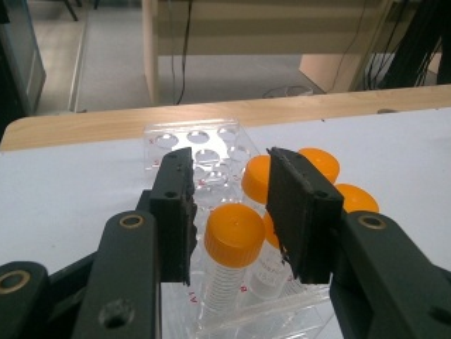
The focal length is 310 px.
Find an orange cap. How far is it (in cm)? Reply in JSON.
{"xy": [234, 236], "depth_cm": 10.3}
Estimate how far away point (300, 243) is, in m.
0.080
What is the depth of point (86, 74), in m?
1.999
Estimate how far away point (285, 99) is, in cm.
48.2
